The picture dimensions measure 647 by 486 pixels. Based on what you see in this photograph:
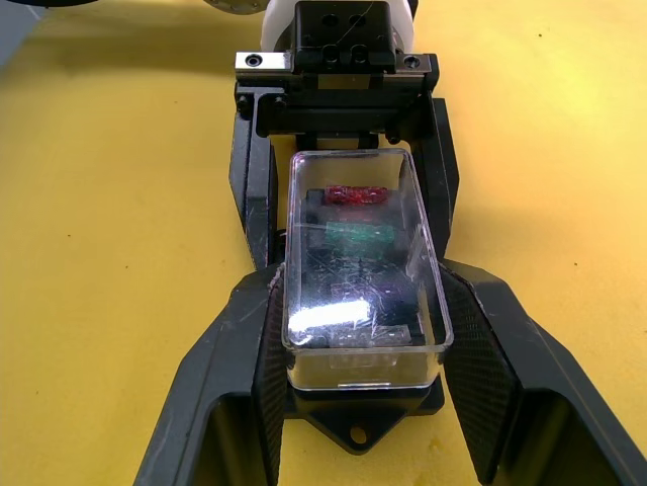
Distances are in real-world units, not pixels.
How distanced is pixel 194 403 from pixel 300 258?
0.165 feet

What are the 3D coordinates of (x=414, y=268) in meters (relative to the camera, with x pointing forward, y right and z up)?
(0.099, 0.022, -0.008)

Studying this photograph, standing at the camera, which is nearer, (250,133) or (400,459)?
(400,459)

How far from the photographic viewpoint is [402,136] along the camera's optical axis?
0.16 m

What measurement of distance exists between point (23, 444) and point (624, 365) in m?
0.19

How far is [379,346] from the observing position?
3.33 inches

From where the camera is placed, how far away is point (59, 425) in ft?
0.36

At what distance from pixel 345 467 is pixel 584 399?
7.5 cm

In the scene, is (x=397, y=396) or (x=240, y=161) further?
(x=240, y=161)

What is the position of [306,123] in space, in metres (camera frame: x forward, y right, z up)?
(0.158, -0.008, 0.045)

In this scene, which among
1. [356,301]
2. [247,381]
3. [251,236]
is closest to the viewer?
[247,381]

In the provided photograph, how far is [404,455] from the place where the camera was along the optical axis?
4.49 inches

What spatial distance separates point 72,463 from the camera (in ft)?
0.35

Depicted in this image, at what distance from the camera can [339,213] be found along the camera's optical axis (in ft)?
0.37

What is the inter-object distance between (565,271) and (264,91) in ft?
0.44

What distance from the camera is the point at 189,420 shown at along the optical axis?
55 millimetres

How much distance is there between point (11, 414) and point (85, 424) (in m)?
0.02

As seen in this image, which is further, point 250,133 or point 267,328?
point 250,133

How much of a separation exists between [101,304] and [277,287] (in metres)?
0.08

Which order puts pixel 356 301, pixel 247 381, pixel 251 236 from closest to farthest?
pixel 247 381
pixel 356 301
pixel 251 236

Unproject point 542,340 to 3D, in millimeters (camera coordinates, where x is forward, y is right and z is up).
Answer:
(65, 35, -17)

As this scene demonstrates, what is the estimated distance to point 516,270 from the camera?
152mm

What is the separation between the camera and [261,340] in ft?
0.22
